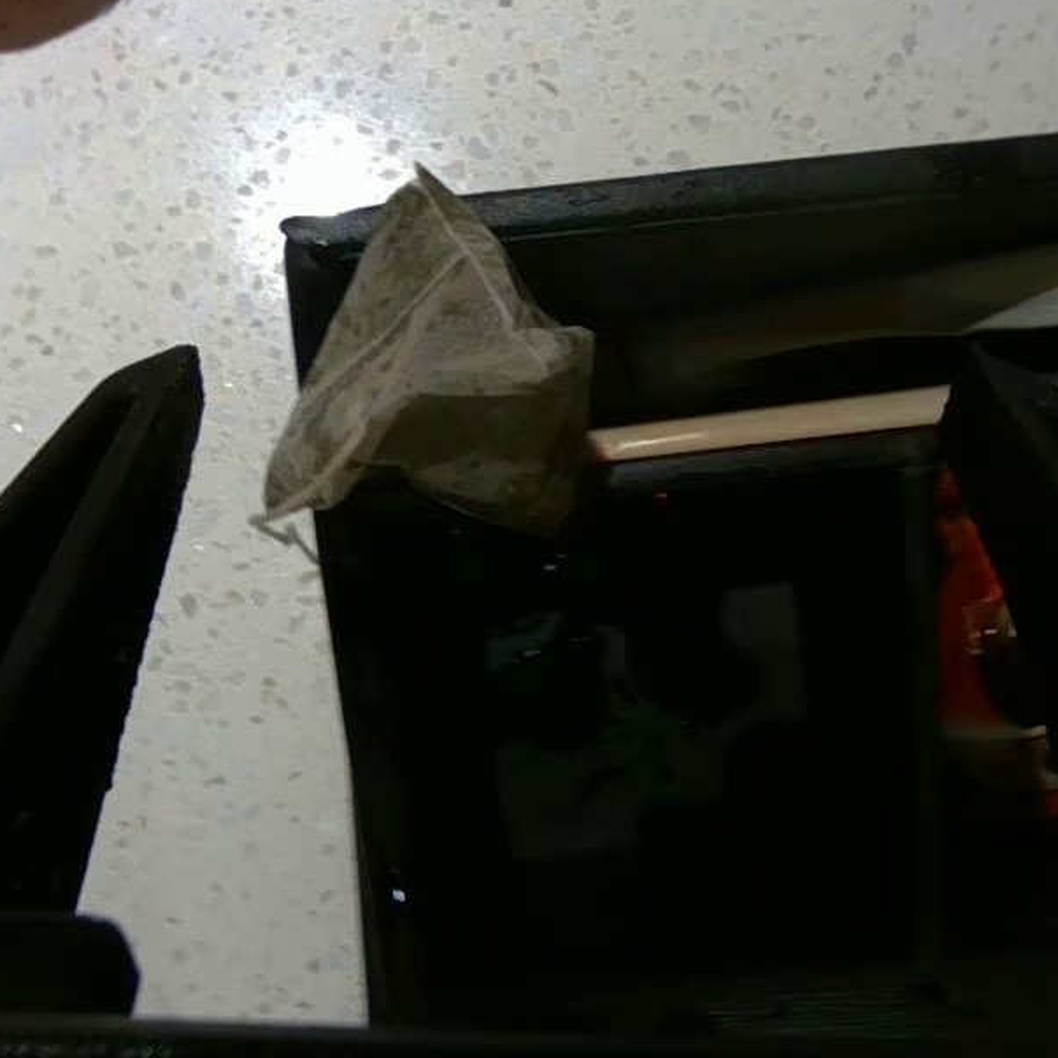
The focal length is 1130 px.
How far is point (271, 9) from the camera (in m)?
0.24
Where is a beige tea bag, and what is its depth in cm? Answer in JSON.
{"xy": [430, 392], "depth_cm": 12.6}
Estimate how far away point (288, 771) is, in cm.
23.8
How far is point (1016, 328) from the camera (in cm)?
18.4
